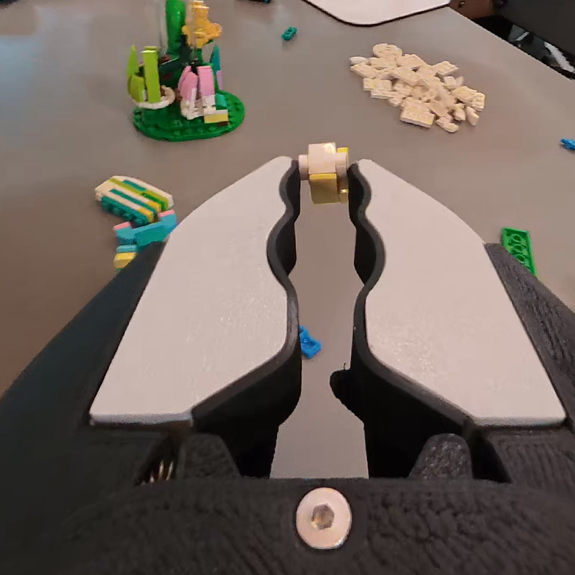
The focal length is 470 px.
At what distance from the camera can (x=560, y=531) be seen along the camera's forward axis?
0.052 metres

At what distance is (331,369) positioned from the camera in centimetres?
22.5

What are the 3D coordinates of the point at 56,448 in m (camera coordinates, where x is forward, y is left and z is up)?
(0.068, 0.029, -0.019)

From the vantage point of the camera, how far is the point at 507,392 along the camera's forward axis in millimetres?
69

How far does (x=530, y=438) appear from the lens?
6.4 cm

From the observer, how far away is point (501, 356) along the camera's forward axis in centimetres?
7.3

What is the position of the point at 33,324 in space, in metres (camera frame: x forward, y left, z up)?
(0.236, 0.116, -0.013)

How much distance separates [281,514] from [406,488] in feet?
0.046

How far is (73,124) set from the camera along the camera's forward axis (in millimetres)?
327

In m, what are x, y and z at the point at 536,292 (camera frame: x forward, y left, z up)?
(0.081, -0.045, 0.000)

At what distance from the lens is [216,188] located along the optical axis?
29.2 cm

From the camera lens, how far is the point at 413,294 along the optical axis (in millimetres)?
83

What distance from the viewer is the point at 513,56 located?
41.4 centimetres
